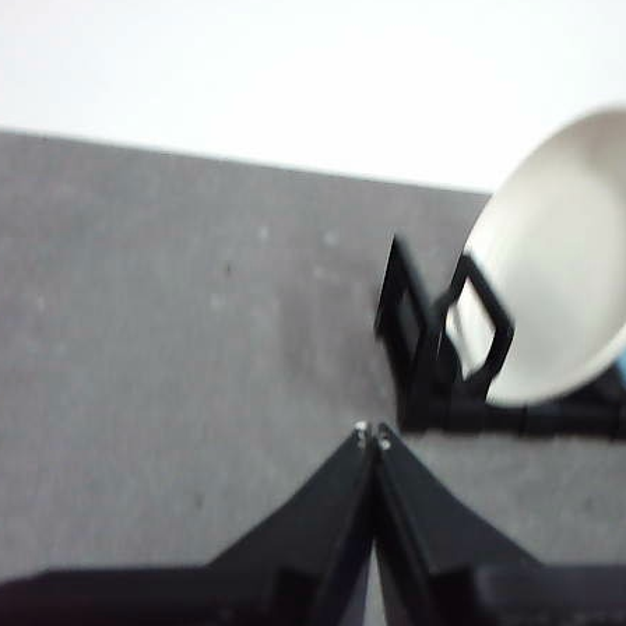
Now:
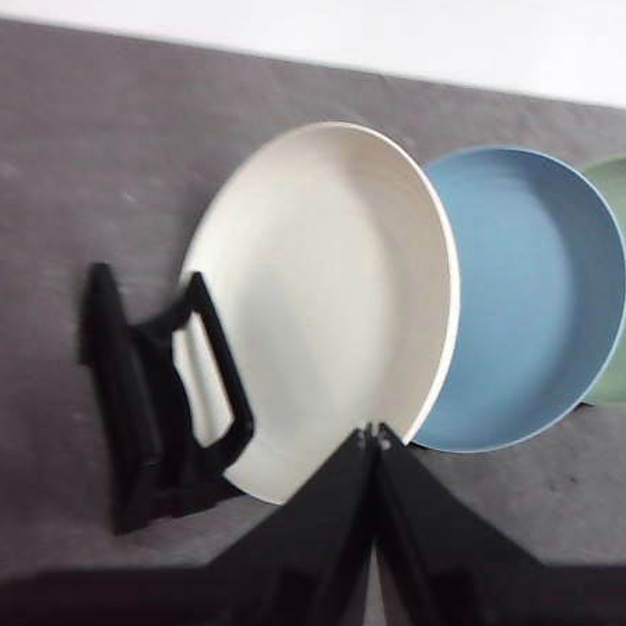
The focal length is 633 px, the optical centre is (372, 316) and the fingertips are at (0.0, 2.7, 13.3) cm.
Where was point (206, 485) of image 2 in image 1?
[472, 407]
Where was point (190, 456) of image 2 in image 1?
[457, 386]
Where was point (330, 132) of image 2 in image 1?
[589, 119]
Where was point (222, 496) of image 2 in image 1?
[485, 416]
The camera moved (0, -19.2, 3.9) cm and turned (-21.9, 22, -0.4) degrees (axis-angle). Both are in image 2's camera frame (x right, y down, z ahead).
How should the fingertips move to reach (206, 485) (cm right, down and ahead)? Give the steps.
Match in image 1: (472, 407)
Lens distortion: small
Without the rotation = (472, 407) rotated by (21.9, -22, 0.4) degrees = (222, 158)
Shift in y = 158 - 485 = -327 px
Pixels from centre = 158 - 316 = -158 px
Depth = (focal length * move down - pixels from centre * move ahead) / shift = (633 * (-19.2) - (-158) * 3.9) / (-327) = (-12153.6 - (-616.2)) / (-327) = -11537.4 / (-327) = 35.3 cm
Right of the camera = (x - centre x) * depth / focal length = (206 - 372) * 35.3 / 633 = -9.3 cm
Down from the camera = (y - centre y) * depth / focal length = (485 - 316) * 35.3 / 633 = 9.4 cm
From the fingertips = (right, down, depth) - fingertips = (-9.3, 9.4, 35.3) - (0.0, 2.7, 13.3) = (-9.3, 6.7, 22.0) cm
Between the fingers? no
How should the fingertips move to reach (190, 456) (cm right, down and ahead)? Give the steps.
Match in image 1: (457, 386)
Lens distortion: small
Without the rotation = (457, 386) rotated by (21.9, -22, 0.4) degrees = (206, 135)
Shift in y = 135 - 456 = -321 px
Pixels from centre = 135 - 316 = -181 px
Depth = (focal length * move down - pixels from centre * move ahead) / shift = (633 * (-19.2) - (-181) * 3.9) / (-321) = (-12153.6 - (-705.9)) / (-321) = -11447.7 / (-321) = 35.7 cm
Right of the camera = (x - centre x) * depth / focal length = (190 - 372) * 35.7 / 633 = -10.3 cm
Down from the camera = (y - centre y) * depth / focal length = (456 - 316) * 35.7 / 633 = 7.9 cm
From the fingertips = (right, down, depth) - fingertips = (-10.3, 7.9, 35.7) - (0.0, 2.7, 13.3) = (-10.3, 5.2, 22.4) cm
Between the fingers? no
